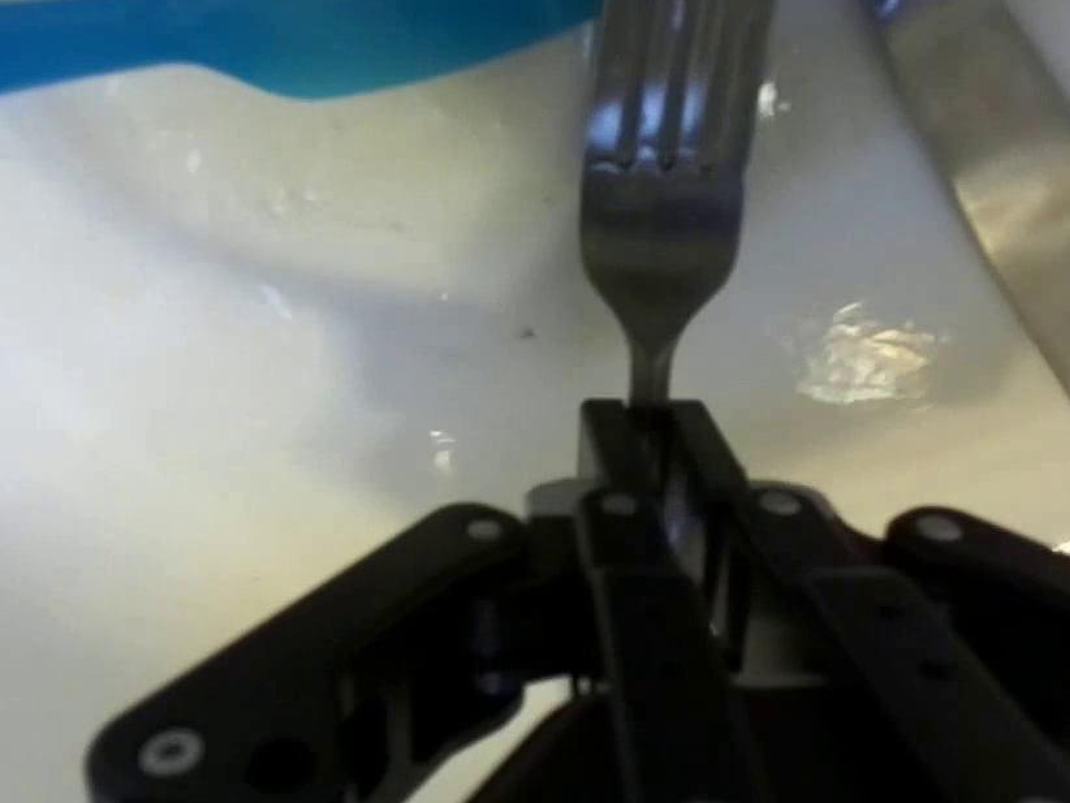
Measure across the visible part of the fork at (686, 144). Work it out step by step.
Actual size ≈ 2.5 cm
Endpoints: (589, 130), (747, 153)
Apparent size = sqrt((747 - 589)^2 + (153 - 130)^2) = 160 px
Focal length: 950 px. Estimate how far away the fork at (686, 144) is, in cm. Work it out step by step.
Distance = focal length * actual size / apparent size = 950 * 2.5 / 160 = 14.8 cm
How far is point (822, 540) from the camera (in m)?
0.119
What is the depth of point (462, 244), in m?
0.171
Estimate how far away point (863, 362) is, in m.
0.194
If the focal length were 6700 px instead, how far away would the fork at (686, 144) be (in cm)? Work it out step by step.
Distance = focal length * actual size / apparent size = 6700 * 2.5 / 160 = 104.7 cm
